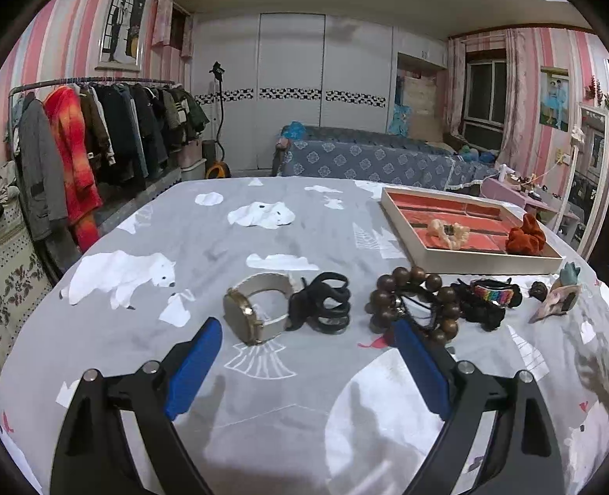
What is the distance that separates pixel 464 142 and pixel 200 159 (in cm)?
360.6

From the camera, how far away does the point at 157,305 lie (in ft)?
0.679

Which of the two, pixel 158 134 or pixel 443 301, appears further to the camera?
pixel 158 134

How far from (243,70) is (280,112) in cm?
87.8

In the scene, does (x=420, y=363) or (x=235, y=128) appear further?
(x=235, y=128)

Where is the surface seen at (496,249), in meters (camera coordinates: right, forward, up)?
(0.336, 0.323, -0.002)

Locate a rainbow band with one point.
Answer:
[495,292]

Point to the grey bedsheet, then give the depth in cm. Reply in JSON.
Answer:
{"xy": [213, 244], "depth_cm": 30.7}

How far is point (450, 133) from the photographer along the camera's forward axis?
9.173 ft

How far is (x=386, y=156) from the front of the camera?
59.38 inches

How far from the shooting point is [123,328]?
173 millimetres

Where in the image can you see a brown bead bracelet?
(413, 303)

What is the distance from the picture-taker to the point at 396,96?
2.982 m

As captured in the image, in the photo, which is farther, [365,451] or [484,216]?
[484,216]

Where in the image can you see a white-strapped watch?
(256,306)

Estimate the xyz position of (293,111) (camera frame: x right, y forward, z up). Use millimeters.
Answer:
(-155, 3054, 1950)

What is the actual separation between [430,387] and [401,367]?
0.111 meters

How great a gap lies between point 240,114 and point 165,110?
5.500 ft

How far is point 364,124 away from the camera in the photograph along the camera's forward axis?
3178mm

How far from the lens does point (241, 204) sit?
42.4 cm

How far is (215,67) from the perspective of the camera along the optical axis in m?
2.186

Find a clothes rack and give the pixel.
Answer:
(91,127)
